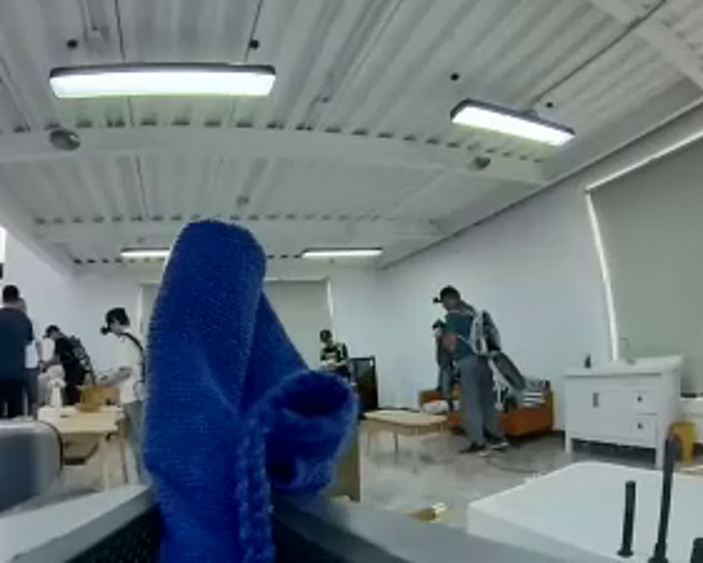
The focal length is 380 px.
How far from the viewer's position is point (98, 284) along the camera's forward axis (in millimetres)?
4054

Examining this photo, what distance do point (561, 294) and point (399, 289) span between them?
7.825 ft

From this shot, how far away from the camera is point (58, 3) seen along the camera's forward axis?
125.8cm

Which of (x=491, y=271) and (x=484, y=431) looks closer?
(x=484, y=431)

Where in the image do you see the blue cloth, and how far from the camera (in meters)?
(221, 496), 0.072 meters

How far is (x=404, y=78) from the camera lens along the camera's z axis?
251.6 centimetres

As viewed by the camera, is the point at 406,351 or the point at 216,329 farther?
the point at 406,351

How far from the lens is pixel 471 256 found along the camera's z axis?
16.637 feet

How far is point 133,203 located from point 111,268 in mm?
1251

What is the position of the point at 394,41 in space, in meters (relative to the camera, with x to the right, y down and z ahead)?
(0.327, -1.414, 2.167)

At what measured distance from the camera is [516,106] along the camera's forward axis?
2.983 m

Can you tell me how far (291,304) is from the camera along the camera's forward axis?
203.23 inches

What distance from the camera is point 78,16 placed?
1371mm

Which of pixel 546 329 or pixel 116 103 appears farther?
pixel 546 329

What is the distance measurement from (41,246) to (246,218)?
252.2cm

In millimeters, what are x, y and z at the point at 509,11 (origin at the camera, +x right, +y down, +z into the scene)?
(999, -1516, 2035)

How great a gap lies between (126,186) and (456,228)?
3963mm

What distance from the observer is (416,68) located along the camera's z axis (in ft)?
7.978
